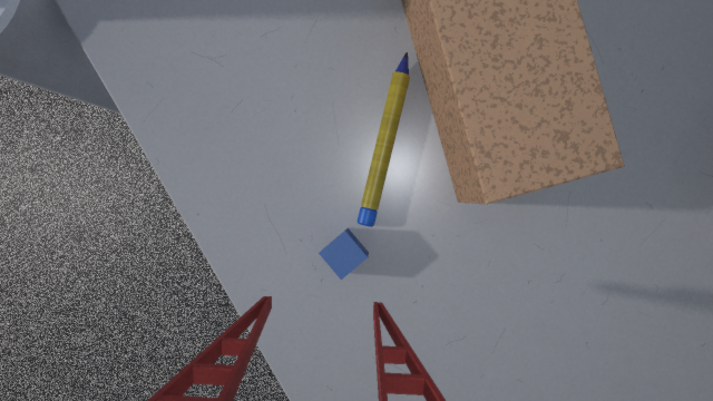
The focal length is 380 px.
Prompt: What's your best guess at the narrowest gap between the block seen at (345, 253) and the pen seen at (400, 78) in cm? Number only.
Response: 0.7

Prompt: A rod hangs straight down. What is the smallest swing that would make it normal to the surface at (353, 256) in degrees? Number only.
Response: 0

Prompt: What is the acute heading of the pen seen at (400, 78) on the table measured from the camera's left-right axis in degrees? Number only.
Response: 76

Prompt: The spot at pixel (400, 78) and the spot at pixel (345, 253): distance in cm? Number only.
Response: 10.0

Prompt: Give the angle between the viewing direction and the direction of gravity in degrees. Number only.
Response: 3

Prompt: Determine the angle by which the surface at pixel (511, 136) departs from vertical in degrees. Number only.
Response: 90

